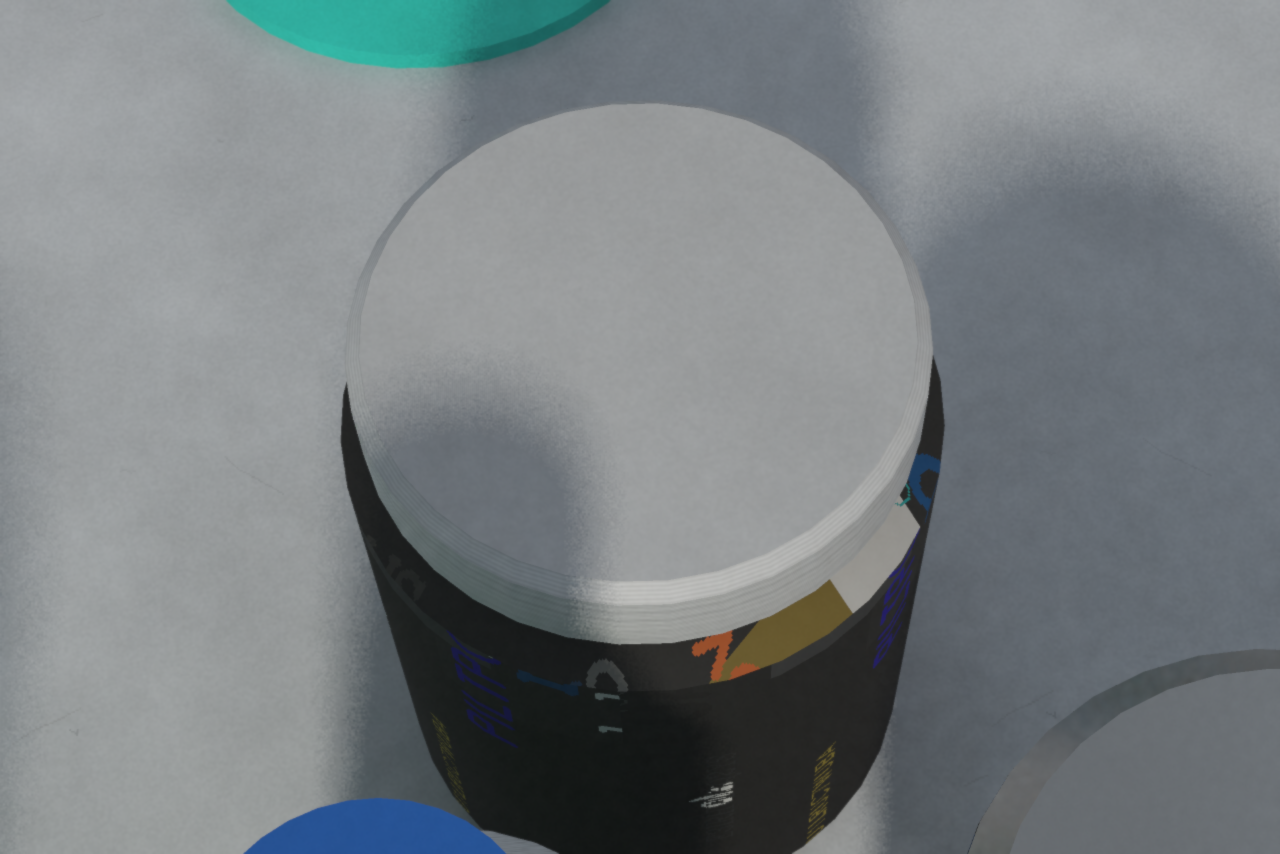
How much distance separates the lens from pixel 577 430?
0.261m

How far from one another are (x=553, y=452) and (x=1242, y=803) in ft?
0.279

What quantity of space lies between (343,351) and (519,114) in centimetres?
5.8

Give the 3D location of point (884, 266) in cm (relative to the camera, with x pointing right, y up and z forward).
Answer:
(2.9, 1.9, 27.1)

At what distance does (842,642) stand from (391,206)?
0.161m

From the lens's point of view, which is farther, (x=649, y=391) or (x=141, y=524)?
(x=141, y=524)

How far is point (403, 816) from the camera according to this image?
0.188 m

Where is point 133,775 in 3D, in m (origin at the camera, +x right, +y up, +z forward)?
(-0.080, -0.055, 0.354)

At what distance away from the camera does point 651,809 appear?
11.95 inches

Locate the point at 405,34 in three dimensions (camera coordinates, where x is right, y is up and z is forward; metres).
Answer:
(-0.044, 0.073, 0.419)

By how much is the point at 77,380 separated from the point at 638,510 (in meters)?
0.167

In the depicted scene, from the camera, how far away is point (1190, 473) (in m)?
0.375

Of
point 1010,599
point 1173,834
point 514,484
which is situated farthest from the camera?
point 1010,599

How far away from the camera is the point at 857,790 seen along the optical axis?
34.4 cm

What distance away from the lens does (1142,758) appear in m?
0.236

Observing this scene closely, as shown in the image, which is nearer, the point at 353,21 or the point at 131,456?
the point at 131,456

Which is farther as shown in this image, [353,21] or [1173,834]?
[353,21]

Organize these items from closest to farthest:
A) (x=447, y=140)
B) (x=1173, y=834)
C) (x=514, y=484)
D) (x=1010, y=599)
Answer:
(x=1173, y=834), (x=514, y=484), (x=1010, y=599), (x=447, y=140)

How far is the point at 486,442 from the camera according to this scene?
260 millimetres

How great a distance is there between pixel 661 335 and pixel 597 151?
0.092 ft

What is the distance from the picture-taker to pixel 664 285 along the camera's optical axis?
0.886 feet

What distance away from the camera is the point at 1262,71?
1.362 feet

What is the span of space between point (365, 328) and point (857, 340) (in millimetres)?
59
